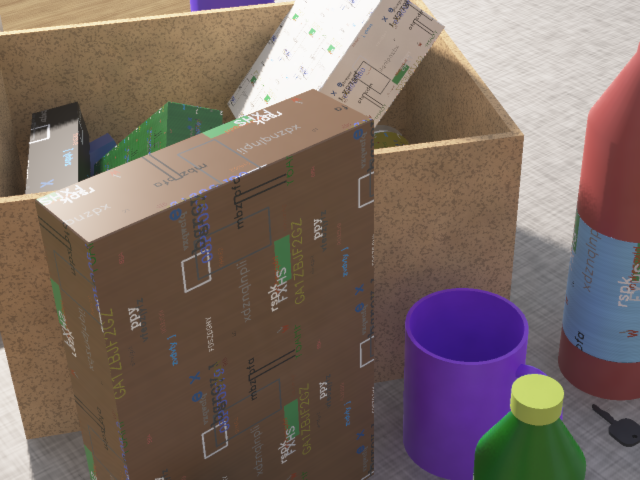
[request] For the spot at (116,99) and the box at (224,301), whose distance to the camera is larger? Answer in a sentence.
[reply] The spot at (116,99) is further away.
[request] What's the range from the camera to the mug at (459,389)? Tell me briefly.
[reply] Roughly 78.7 cm from the viewpoint.
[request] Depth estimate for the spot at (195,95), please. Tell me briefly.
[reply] Close to 107.5 cm.
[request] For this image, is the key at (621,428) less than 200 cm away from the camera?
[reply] yep
